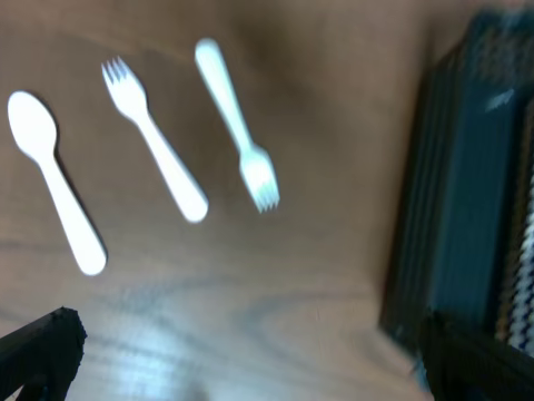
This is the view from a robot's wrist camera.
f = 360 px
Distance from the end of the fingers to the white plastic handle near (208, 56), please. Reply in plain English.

Around 29.1 cm, I'd say.

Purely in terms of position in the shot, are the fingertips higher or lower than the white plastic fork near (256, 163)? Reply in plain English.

In the shot, the fingertips appear lower than the white plastic fork near (256, 163).

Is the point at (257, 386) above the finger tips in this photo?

No.

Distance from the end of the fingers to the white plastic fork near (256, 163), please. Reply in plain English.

Around 23.8 cm, I'd say.

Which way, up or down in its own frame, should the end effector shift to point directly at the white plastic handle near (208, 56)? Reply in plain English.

Move the gripper up.

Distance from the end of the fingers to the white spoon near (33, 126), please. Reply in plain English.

Around 29.5 cm, I'd say.

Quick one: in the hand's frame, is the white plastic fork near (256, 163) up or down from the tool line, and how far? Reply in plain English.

You'd move 3.9 cm down.

